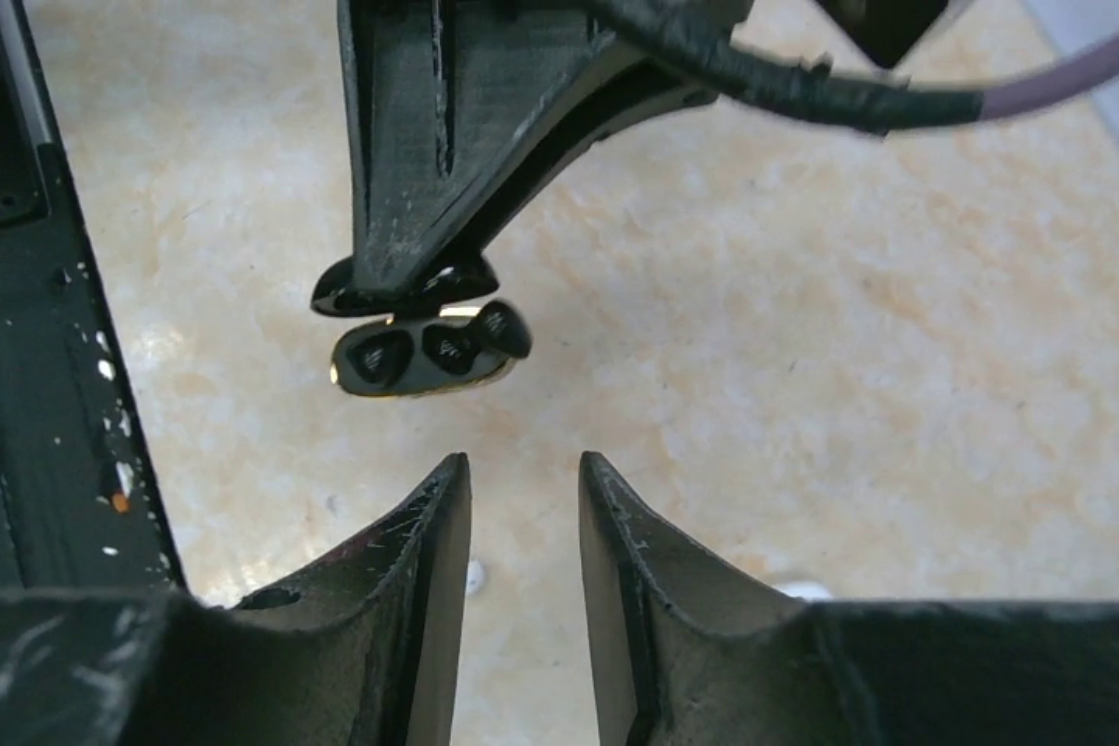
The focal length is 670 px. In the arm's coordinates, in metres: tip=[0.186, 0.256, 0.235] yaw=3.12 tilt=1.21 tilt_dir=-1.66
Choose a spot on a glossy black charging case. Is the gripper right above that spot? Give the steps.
Glossy black charging case: at (420, 350)
Where the gripper would land: (464, 554)
Error right in the image ≈ -0.025 m
Error up in the image ≈ 0.040 m
Image right, in the arm's axes = (cos(yaw), sin(yaw)) = (cos(3.12), sin(3.12)) = (-1.000, 0.022)
Image up, in the arm's axes = (-sin(yaw), cos(yaw)) = (-0.022, -1.000)
Move = error right × image right + error up × image up = -0.025 × (-1.000, 0.022) + 0.040 × (-0.022, -1.000) = (0.024, -0.041) m
New position = tip + move = (0.186, 0.256) + (0.024, -0.041) = (0.210, 0.215) m
Distance to move = √(0.024² + (-0.041)²) = 0.048 m
Lined up (within 0.02 m)? 0.048 ≥ 0.02, so no
